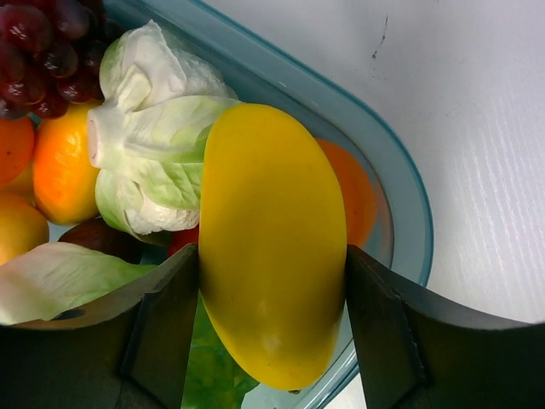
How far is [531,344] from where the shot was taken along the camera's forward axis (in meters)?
0.045

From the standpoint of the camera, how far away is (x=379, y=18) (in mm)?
193

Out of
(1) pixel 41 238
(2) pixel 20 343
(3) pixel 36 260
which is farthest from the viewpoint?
(1) pixel 41 238

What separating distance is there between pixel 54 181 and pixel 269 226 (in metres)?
0.195

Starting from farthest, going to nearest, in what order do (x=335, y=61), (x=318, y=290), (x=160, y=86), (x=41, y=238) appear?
(x=41, y=238), (x=335, y=61), (x=160, y=86), (x=318, y=290)

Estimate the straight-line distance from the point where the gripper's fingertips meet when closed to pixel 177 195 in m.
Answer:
0.055

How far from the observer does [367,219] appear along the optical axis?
16.8 centimetres

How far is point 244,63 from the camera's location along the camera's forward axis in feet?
0.479

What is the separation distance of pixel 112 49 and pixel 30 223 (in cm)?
13.7

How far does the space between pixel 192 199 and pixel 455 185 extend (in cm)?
15.5

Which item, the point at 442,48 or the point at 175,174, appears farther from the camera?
the point at 442,48

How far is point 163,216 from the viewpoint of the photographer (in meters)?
0.173

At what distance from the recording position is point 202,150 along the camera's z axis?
0.153 metres

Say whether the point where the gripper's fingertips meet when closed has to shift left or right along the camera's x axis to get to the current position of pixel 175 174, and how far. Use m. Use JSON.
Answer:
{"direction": "left", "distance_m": 0.046}

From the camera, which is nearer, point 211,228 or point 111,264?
point 211,228

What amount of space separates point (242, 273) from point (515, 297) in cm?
18.7

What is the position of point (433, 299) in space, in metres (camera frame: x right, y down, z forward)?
(0.040, 0.023, 0.085)

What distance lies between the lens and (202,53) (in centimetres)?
16.6

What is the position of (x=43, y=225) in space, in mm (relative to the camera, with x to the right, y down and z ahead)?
(-172, 13, 245)

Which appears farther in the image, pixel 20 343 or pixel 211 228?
pixel 211 228

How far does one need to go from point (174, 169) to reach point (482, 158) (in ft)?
0.566

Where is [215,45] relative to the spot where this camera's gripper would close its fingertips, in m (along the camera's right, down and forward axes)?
(-0.025, -0.093, 0.001)

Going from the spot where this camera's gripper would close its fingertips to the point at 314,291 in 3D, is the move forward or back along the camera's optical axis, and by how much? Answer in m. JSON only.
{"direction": "back", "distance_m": 0.032}

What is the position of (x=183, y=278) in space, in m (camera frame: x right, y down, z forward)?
(-0.034, 0.026, 0.121)

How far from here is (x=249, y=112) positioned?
12.6 cm

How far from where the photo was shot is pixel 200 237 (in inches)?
5.15
